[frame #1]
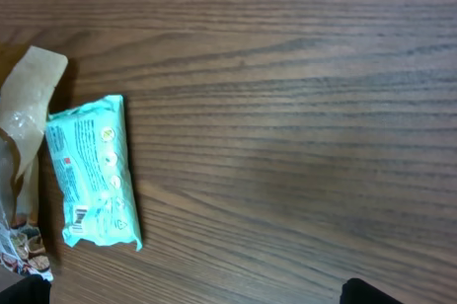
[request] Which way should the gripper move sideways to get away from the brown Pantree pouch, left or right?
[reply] right
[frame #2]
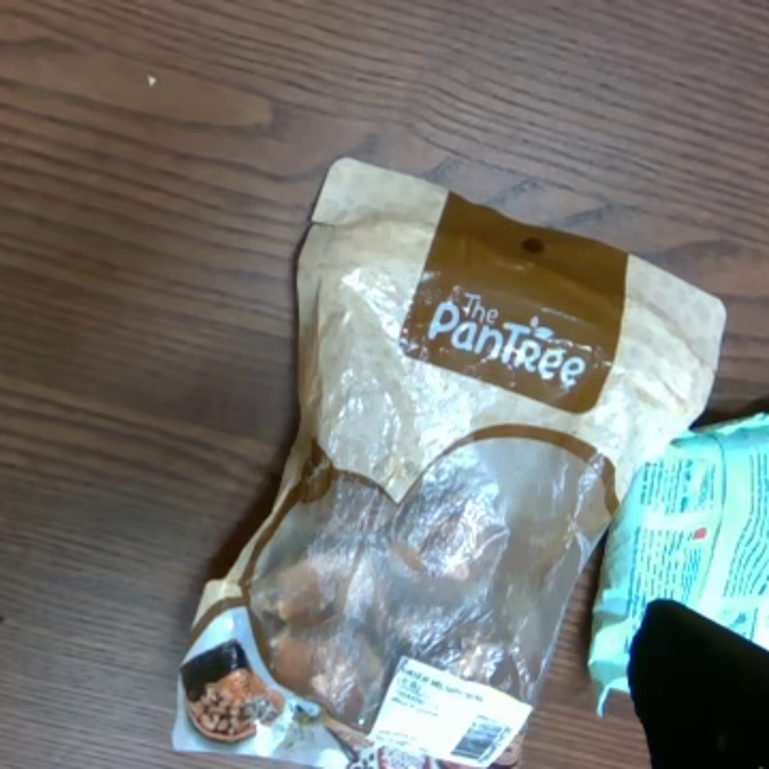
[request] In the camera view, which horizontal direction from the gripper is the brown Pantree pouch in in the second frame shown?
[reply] right
